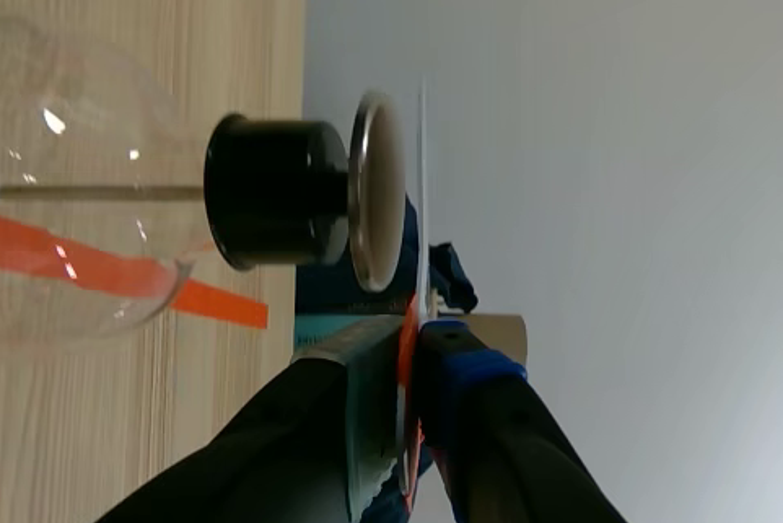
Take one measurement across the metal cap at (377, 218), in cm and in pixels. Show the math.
Physical size ≈ 4.8 cm
Edges: (377, 92), (377, 292)
Size in pixels = 292 - 92 = 200 px
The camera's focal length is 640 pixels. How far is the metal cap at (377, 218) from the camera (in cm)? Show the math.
Depth = focal length · physical size / size in pixels = 640 · 4.8 / 200 = 15.4 cm
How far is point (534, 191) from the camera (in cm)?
103.3
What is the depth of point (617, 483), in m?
1.50
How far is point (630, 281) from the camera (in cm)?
113.3
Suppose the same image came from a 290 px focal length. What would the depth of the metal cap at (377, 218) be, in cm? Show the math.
Depth = focal length · physical size / size in pixels = 290 · 4.8 / 200 = 7.0 cm
